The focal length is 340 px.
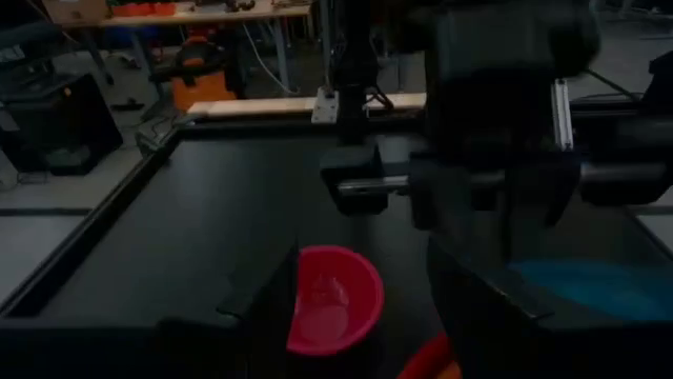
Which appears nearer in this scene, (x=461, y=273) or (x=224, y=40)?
(x=461, y=273)

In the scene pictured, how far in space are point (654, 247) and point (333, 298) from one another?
15.56 inches

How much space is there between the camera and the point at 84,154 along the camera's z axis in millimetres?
2248

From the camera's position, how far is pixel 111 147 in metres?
2.493

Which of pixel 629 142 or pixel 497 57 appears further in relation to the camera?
pixel 629 142

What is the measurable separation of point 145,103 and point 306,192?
315.7 centimetres

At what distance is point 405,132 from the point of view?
676 mm

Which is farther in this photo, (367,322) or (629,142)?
(367,322)

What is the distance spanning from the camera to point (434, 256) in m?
0.099

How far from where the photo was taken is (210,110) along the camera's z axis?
31.49 inches

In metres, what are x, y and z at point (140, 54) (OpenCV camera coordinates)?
(-1.701, -1.188, 2.889)

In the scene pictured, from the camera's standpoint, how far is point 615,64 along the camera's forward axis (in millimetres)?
2959

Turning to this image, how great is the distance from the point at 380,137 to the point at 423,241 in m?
0.284

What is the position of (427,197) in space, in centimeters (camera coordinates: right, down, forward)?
(4.7, 0.2, 17.9)

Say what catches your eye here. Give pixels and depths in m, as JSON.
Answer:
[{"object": "pink bowl", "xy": [331, 300], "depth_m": 0.363}]

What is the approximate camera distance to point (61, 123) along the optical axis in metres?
2.072

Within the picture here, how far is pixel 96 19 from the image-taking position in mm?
2453

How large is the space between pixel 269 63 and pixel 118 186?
2.956 metres
